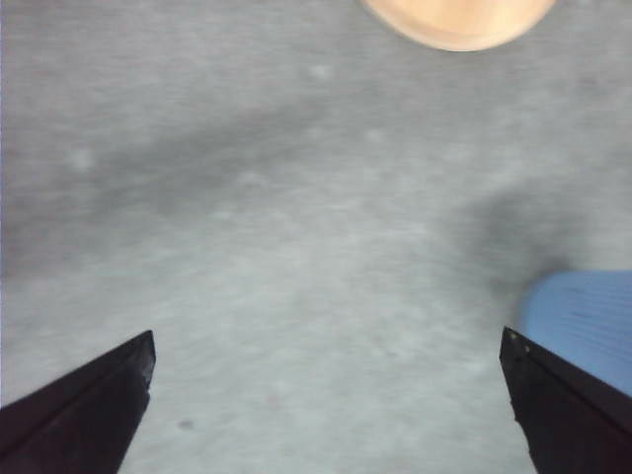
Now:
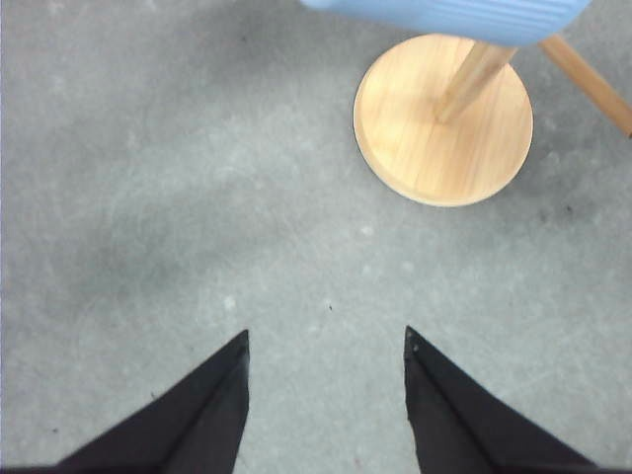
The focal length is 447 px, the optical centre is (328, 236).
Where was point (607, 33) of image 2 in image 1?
out of view
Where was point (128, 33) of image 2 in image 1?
out of view
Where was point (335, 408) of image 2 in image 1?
[249, 331]
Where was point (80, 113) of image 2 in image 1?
out of view
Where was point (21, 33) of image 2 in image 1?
out of view
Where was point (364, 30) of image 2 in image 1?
out of view
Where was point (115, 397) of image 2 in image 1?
out of view
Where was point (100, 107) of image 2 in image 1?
out of view
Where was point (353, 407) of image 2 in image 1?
[275, 330]
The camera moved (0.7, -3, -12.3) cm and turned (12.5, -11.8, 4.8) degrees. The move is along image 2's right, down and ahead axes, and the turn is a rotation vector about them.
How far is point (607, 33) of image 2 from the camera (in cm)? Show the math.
In image 1: out of view, so can't triangulate
Depth ≈ 42.3 cm
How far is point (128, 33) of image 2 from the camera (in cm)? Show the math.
In image 1: out of view, so can't triangulate
Depth ≈ 39.8 cm
